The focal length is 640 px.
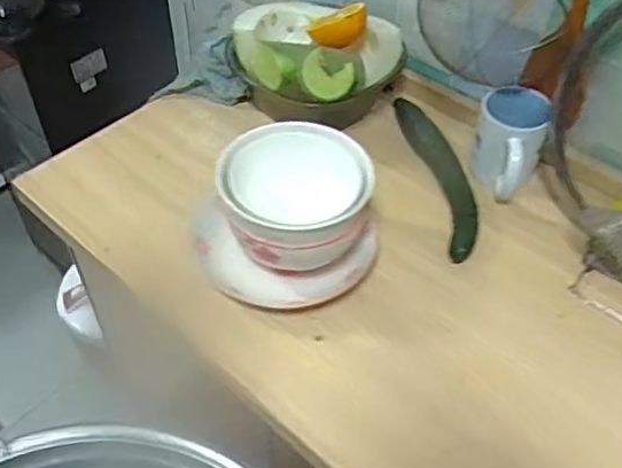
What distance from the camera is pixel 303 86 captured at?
76.2cm

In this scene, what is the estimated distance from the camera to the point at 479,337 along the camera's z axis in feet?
2.12

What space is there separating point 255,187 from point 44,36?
0.68 m

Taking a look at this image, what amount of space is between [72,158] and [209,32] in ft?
1.52

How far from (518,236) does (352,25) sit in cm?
32.3

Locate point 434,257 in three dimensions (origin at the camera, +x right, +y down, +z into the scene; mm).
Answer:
(136, 26, 714)

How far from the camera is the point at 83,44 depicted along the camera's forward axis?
3.767 feet

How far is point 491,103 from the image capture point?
758mm

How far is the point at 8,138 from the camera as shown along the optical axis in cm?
168.8

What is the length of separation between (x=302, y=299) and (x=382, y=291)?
9.4 cm

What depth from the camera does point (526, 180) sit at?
0.76 m

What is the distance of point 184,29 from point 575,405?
38.39 inches

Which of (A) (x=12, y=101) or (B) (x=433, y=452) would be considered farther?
(A) (x=12, y=101)

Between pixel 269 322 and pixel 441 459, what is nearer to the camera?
pixel 441 459

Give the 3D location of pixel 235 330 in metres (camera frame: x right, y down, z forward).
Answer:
(-0.077, 0.099, 0.658)

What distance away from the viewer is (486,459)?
1.871ft

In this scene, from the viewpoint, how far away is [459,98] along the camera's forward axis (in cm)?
85.7

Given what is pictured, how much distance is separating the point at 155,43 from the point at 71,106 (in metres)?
0.21

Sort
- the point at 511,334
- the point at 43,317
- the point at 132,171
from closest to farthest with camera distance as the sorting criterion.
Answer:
the point at 511,334 → the point at 132,171 → the point at 43,317

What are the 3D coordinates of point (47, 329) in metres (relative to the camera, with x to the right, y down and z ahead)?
(-0.618, 0.225, 1.502)

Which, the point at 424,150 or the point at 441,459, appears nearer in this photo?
the point at 441,459

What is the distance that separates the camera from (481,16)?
2.399ft

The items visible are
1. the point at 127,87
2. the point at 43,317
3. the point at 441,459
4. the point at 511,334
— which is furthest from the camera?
the point at 43,317
